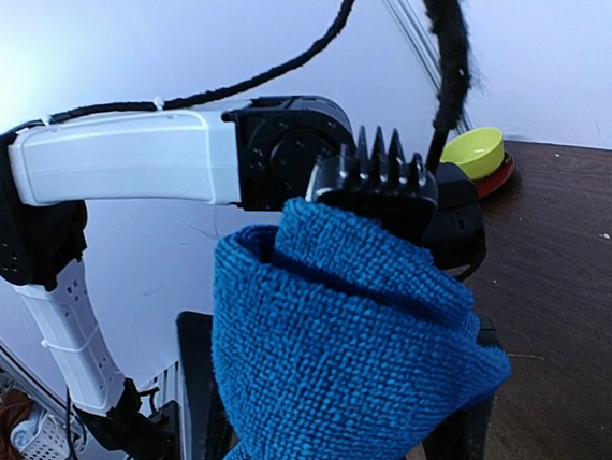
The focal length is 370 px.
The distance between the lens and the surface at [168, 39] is 502 millimeters.
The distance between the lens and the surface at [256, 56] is 554 millimeters.
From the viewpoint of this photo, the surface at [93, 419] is 345 millimeters away.
